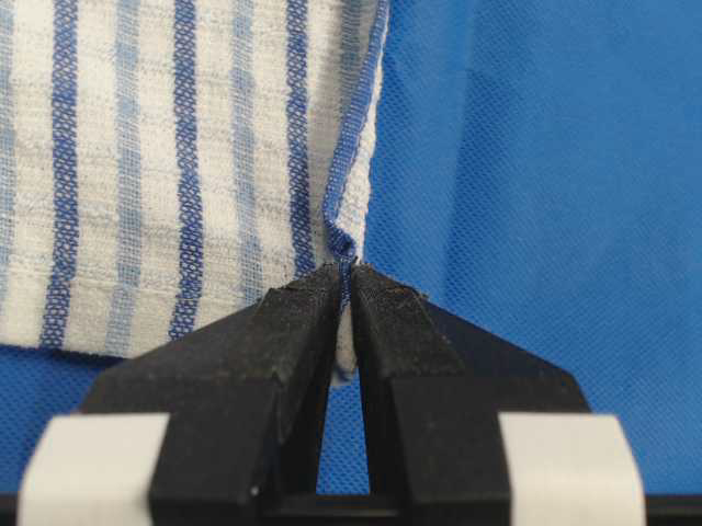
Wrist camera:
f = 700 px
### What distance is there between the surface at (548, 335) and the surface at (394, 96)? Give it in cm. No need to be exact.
8 cm

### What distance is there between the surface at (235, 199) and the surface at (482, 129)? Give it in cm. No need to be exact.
7 cm

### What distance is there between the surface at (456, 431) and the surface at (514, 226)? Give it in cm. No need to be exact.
12 cm

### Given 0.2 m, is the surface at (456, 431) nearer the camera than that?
Yes

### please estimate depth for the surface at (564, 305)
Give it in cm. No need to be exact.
19 cm

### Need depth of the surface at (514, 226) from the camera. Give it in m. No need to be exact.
0.19 m

